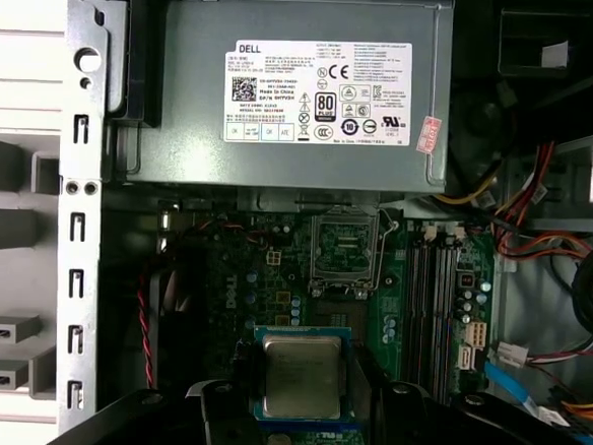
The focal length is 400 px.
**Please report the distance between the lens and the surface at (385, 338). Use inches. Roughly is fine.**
12 inches

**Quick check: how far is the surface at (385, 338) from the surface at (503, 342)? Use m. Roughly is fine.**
0.09 meters

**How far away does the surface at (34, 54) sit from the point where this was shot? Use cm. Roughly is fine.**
33 centimeters

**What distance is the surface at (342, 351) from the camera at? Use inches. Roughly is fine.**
6 inches

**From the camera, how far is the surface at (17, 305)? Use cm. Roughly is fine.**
32 centimeters

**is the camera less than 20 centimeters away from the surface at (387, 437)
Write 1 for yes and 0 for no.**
1

